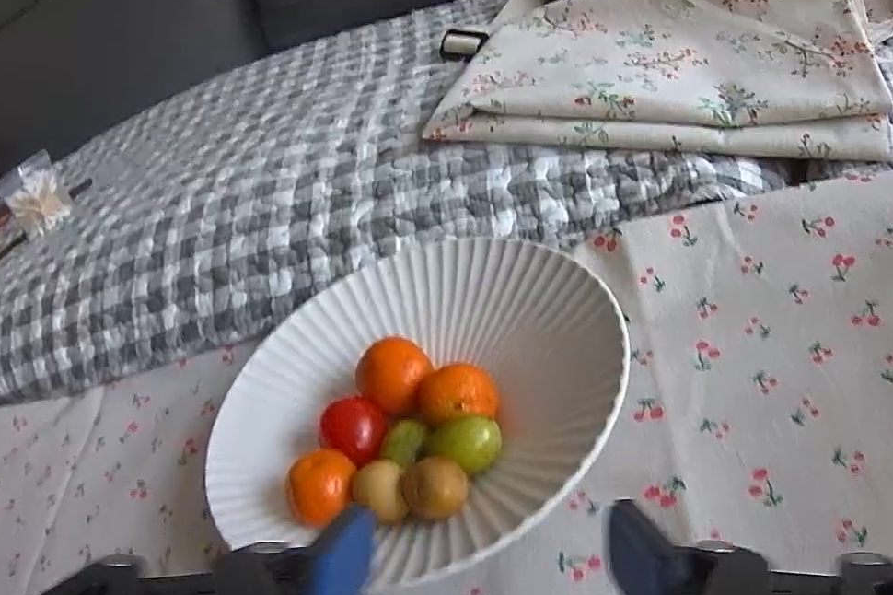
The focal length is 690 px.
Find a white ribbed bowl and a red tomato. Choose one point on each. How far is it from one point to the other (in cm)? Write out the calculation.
White ribbed bowl: pixel (523, 310), depth ≈ 35.4 cm
Red tomato: pixel (353, 427), depth ≈ 31.9 cm
Difference in the image plane ≈ 9.9 cm
Depth difference = 35.4 - 31.9 = 3.5 cm
Total distance = √(difference in the image plane² + depth difference²) = √(9.9² + 3.5²) = 10.5 cm
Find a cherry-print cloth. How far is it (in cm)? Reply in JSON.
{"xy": [860, 365], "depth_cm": 28.2}
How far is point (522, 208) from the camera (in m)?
0.41
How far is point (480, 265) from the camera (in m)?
0.38
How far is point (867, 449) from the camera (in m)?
0.26
